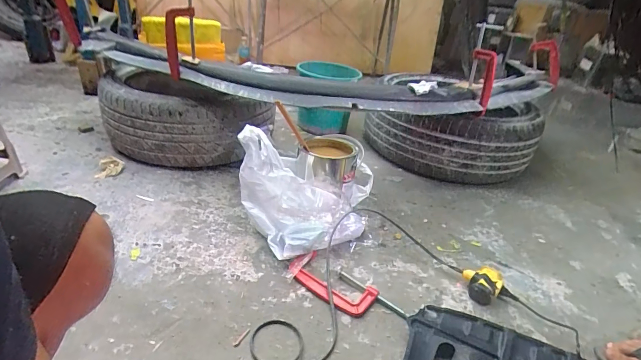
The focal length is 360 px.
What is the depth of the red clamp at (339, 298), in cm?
80.0
